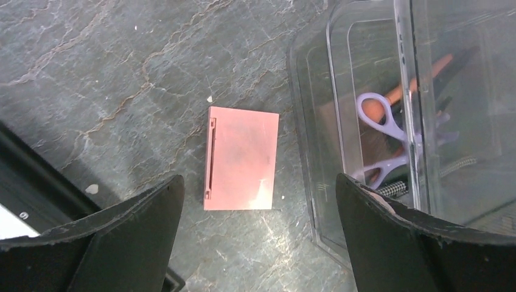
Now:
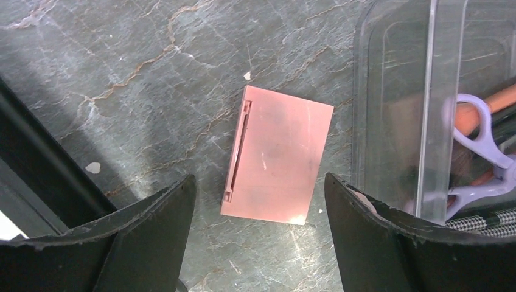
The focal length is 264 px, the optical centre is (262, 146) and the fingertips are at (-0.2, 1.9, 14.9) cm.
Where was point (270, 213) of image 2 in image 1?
[243, 203]
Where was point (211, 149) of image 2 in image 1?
[189, 160]
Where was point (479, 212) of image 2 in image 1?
[399, 178]
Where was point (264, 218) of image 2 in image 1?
[239, 208]
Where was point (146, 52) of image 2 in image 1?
[127, 90]
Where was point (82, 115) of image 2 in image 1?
[78, 147]
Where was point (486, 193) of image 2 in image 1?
[400, 163]
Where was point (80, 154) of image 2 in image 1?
[80, 179]
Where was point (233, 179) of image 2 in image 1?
[210, 180]
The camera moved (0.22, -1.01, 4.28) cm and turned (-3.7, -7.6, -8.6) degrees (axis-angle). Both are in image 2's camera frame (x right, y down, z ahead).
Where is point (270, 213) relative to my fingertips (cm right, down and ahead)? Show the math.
In image 1: (243, 203)
Lens distortion: small
With the camera's turn undone = (243, 203) rotated by (3.7, 7.6, 8.6) degrees = (271, 184)
Shift in y = 184 - 213 = -29 px
Pixels from centre = 184 - 146 = 38 px
Depth = (focal length * move down - pixels from centre * move ahead) / shift = (264 * (-1.01) - 38 * 4.28) / (-29) = (-266.64 - 162.64) / (-29) = -429.28 / (-29) = 14.8 cm
Right of the camera = (x - centre x) * depth / focal length = (270 - 262) * 14.8 / 264 = 0.4 cm
Down from the camera = (y - centre y) * depth / focal length = (213 - 146) * 14.8 / 264 = 3.8 cm
From the fingertips = (right, down, depth) - fingertips = (0.4, 3.8, 14.8) - (-0.2, 1.9, 14.9) = (0.6, 1.9, -0.1) cm
Would the fingertips close on that exact spot? maybe
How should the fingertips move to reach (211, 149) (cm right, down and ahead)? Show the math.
In image 1: (189, 160)
Lens distortion: small
With the camera's turn undone = (189, 160) rotated by (3.7, 7.6, 8.6) degrees = (225, 135)
Shift in x = 225 - 211 = 14 px
Pixels from centre = 225 - 262 = -37 px
Depth = (focal length * move right - pixels from centre * move ahead) / shift = (264 * 0.22 - (-37) * 4.28) / 14 = (58.08 - (-158.36)) / 14 = 216.44 / 14 = 15.5 cm
Right of the camera = (x - centre x) * depth / focal length = (211 - 262) * 15.5 / 264 = -3.0 cm
Down from the camera = (y - centre y) * depth / focal length = (149 - 146) * 15.5 / 264 = 0.2 cm
From the fingertips = (right, down, depth) - fingertips = (-3.0, 0.2, 15.5) - (-0.2, 1.9, 14.9) = (-2.8, -1.7, 0.6) cm
Would the fingertips close on that exact spot? no
